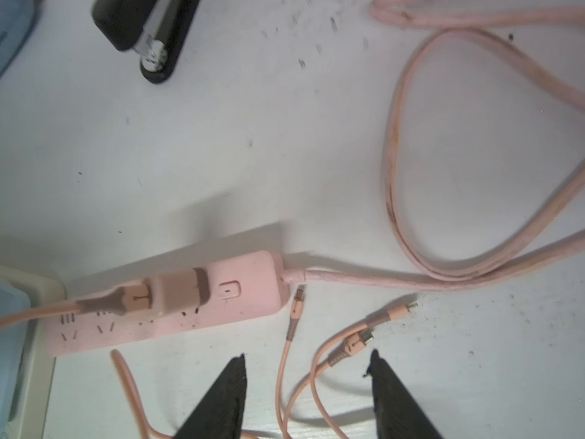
What's the depth to the black stapler at (146, 26)? In centimetres, please. Round it. Answer in a sentence.
It's about 22 cm away.
how far ahead of the gripper tips is the pink power strip at (250, 291) along its axis
In centimetres, please. Round it. Tell me briefly.
About 9 cm, forward only.
What's the planar correction from the current tool axis to the black stapler at (146, 26)? In centimetres, please. Round it. Answer in a sentence.
Jog 14 cm to the left and 13 cm up.
Should the TCP slide left or right to align with the pink power strip at (250, 291)? Tell me briefly.
Should be left.
